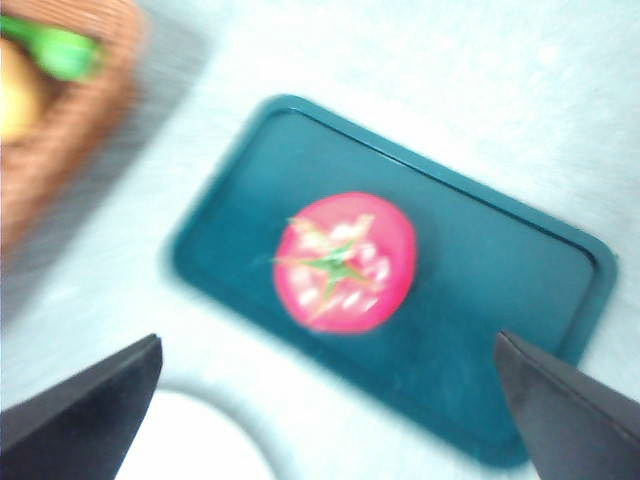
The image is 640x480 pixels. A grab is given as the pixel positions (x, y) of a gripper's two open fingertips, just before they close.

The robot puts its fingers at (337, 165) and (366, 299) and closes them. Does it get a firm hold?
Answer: No

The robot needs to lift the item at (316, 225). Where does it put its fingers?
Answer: [[272, 285], [423, 248]]

